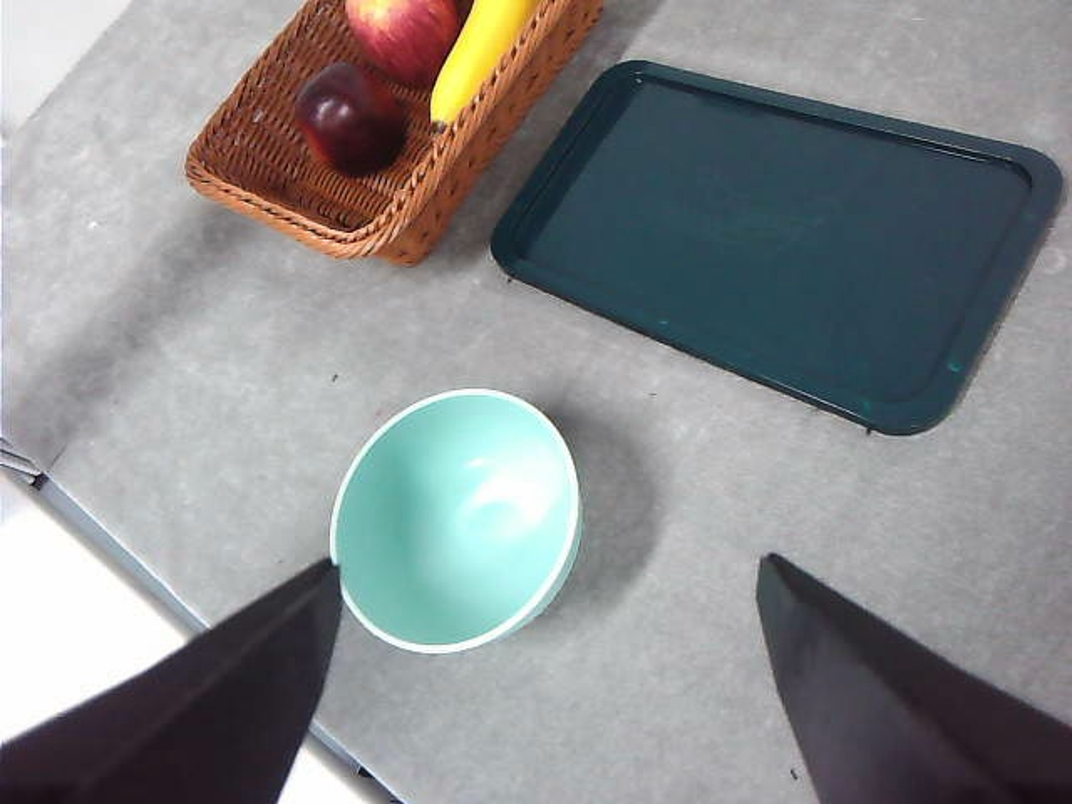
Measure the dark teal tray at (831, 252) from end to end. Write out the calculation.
Physical span ≈ 26.6 cm
Edge pixels: (565, 129), (1001, 309)
Apparent span = √((1001 - 565)² + (309 - 129)²) = 472 px
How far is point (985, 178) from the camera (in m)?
0.373
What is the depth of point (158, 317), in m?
0.536
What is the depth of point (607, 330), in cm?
41.3
